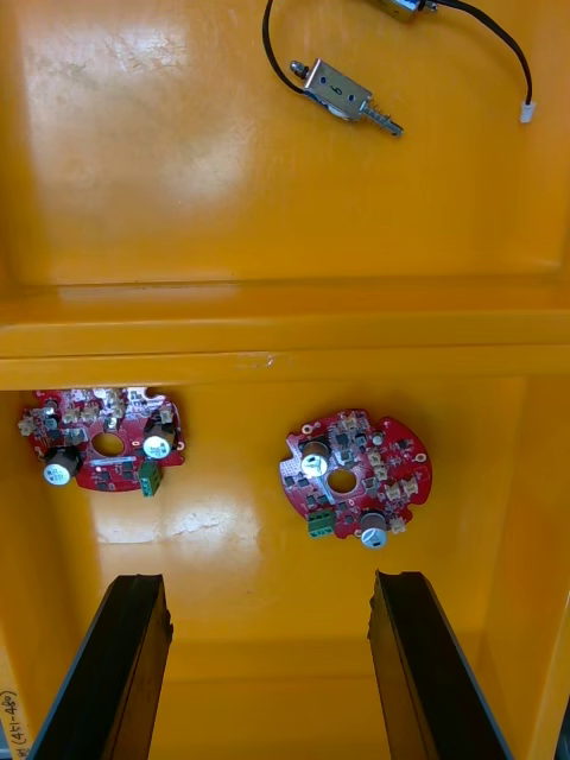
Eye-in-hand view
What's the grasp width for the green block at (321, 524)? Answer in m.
0.017
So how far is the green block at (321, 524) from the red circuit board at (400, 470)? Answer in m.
0.061
